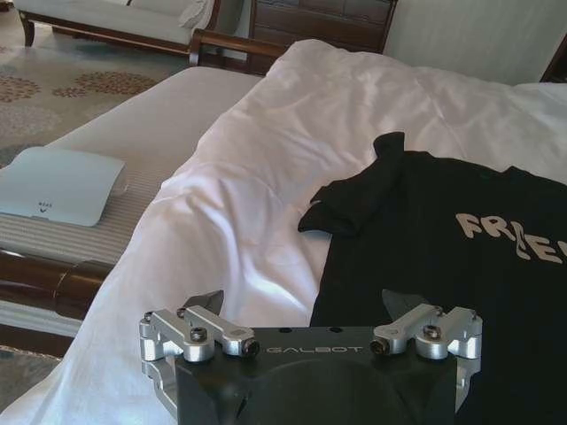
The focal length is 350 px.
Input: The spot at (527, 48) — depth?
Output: Somewhere near 3135 mm.
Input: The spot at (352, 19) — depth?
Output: Somewhere near 2793 mm.
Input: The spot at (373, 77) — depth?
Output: Somewhere near 1135 mm.
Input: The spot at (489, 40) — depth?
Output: Somewhere near 3144 mm.
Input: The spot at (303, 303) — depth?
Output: Somewhere near 341 mm.
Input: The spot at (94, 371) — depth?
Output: Somewhere near 215 mm.
